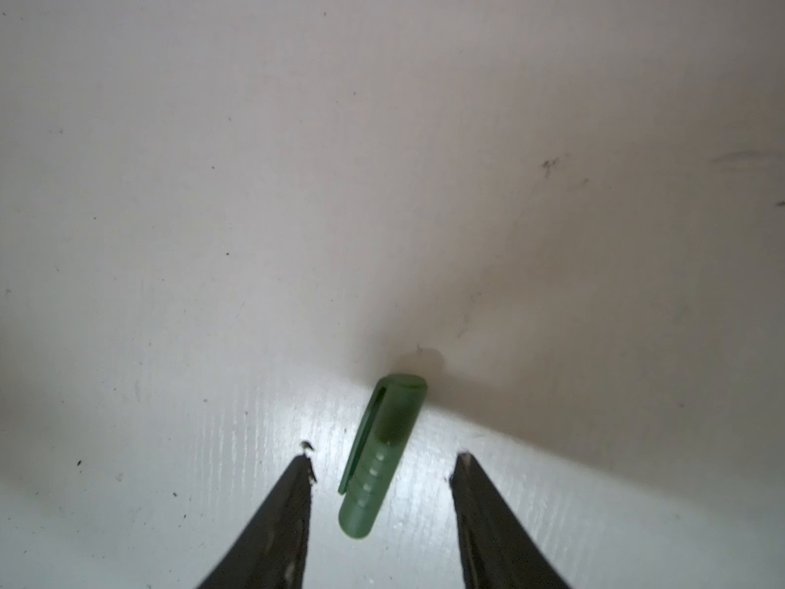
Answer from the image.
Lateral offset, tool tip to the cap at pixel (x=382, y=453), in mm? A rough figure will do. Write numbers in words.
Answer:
right by one millimetre
